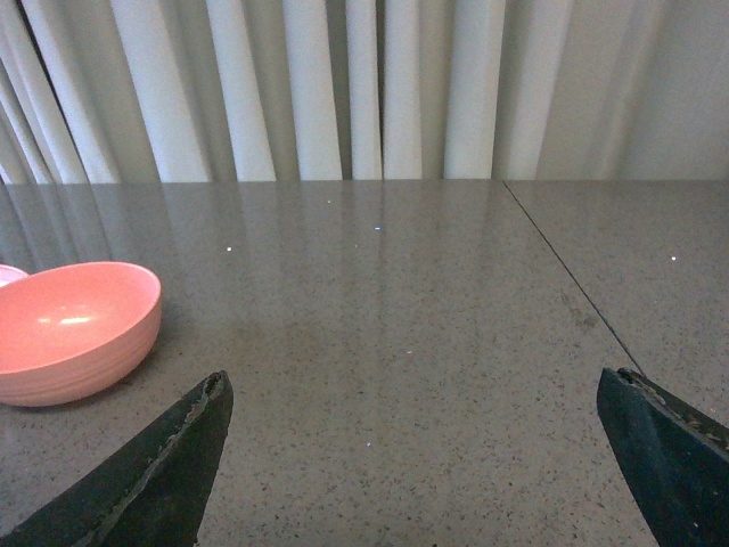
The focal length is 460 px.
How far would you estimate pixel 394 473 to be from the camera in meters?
0.252

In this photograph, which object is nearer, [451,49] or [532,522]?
[532,522]

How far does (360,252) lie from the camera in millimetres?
492

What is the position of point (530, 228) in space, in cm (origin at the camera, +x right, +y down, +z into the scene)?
(19.8, -6.1, 54.2)

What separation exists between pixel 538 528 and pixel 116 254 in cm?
47.8

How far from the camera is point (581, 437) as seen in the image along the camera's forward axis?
0.272 metres

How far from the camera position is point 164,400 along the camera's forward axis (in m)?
0.302

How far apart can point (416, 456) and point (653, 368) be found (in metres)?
0.194

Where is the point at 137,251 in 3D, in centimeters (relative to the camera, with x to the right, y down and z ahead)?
(-25.5, -3.1, 50.5)

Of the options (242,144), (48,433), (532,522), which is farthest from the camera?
(242,144)

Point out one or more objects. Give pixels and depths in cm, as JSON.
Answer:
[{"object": "bowl", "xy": [70, 331], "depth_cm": 34.8}]

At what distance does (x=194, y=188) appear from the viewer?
66.4cm

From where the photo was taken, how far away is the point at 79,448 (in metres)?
0.269

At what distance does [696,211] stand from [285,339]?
1.825 feet

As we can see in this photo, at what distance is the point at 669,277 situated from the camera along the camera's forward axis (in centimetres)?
43.9

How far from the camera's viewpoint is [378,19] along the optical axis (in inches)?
22.85

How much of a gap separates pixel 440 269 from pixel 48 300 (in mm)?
338

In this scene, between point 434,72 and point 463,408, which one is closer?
point 463,408
